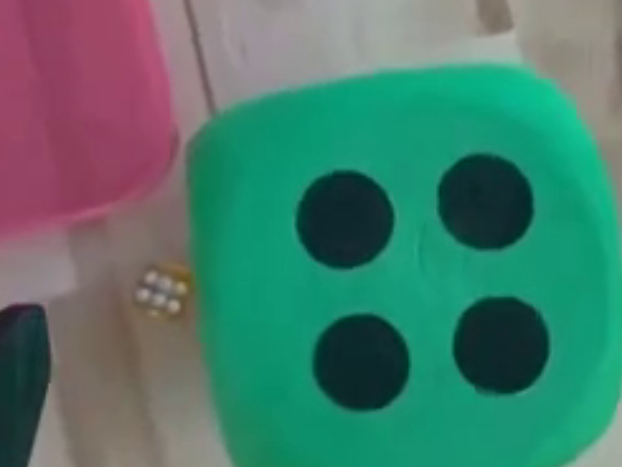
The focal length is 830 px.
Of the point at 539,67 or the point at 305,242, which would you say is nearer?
the point at 305,242

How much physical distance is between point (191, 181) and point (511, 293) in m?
0.06

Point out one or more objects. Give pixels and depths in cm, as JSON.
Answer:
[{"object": "green die", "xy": [397, 282], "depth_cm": 14.7}]

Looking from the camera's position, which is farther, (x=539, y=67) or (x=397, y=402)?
(x=539, y=67)

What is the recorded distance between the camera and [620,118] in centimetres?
23.0

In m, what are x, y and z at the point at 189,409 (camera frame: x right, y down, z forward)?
(-0.033, 0.048, 0.225)

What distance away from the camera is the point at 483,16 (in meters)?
0.23

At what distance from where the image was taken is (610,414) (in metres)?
0.15

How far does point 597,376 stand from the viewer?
0.15 metres

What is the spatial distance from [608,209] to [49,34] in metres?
0.15

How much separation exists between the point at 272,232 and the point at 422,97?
37mm

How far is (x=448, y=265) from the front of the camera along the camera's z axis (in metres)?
0.15

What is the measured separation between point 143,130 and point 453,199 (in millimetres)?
105

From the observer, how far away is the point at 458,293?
0.15 m

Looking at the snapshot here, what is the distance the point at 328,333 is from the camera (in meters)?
0.15

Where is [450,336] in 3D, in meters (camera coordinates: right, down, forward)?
(0.024, 0.018, 0.147)

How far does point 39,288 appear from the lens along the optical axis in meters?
0.22

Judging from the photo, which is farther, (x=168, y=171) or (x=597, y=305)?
(x=168, y=171)
